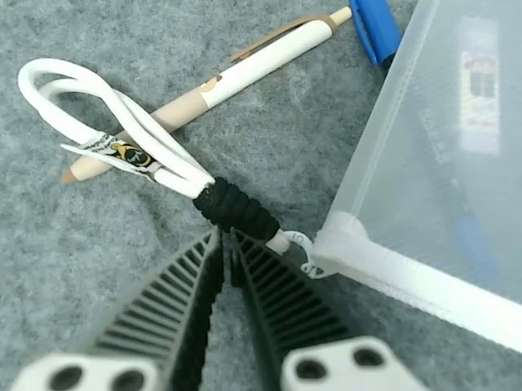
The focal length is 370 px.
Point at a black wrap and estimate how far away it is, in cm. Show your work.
Position in the image: (238, 210)
Opposite edges: (203, 190), (273, 237)
Apparent span = √((273 − 203)² + (237 − 190)²) = 84 px
Physical span ≈ 3.5 cm
Distance = focal length × physical span / apparent span = 370 × 3.5 / 84 = 15.4 cm
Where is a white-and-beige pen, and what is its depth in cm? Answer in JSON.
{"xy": [221, 77], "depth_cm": 18.7}
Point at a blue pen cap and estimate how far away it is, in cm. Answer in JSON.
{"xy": [377, 28], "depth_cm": 18.7}
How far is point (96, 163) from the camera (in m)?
0.177
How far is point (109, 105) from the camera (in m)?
0.176
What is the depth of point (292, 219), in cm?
17.5
